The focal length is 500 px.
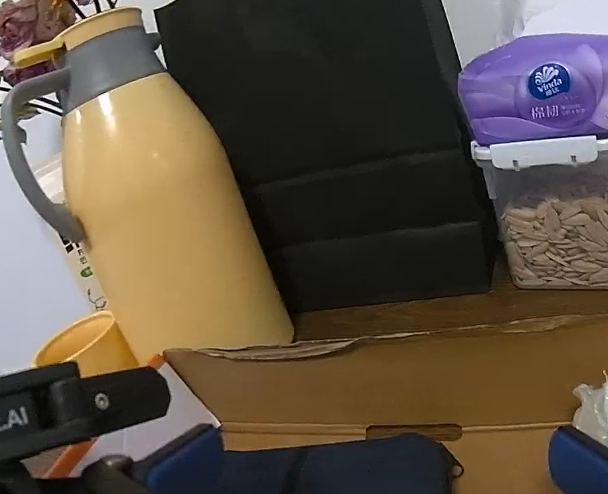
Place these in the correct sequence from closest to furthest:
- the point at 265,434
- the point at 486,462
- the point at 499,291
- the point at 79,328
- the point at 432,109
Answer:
the point at 486,462 → the point at 265,434 → the point at 432,109 → the point at 499,291 → the point at 79,328

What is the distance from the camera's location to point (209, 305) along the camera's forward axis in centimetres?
37.0

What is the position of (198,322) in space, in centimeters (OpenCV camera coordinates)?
(-8.0, 5.5, 36.9)

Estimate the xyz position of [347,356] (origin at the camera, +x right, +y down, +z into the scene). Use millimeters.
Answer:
(23, 59, 268)

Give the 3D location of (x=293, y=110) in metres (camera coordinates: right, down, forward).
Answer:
(-0.011, -0.117, 0.421)

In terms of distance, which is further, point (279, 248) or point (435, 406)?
point (279, 248)

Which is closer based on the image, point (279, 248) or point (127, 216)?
point (127, 216)

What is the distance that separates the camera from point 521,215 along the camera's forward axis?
1.156ft

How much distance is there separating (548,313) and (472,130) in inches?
5.95

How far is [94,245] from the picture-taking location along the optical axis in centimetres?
35.5

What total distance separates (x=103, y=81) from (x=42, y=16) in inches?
5.27

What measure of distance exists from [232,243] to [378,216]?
0.412ft

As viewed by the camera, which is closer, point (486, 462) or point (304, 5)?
point (486, 462)

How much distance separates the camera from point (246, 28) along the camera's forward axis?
409mm

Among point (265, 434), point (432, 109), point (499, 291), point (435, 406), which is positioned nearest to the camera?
point (435, 406)

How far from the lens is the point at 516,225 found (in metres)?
0.358

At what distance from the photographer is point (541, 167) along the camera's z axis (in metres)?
0.329

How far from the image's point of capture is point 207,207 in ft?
1.198

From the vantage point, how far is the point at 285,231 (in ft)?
1.532

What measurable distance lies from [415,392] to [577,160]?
0.189 meters

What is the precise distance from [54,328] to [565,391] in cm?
93.8

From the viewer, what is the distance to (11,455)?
9.9 cm

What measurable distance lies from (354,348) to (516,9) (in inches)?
12.16
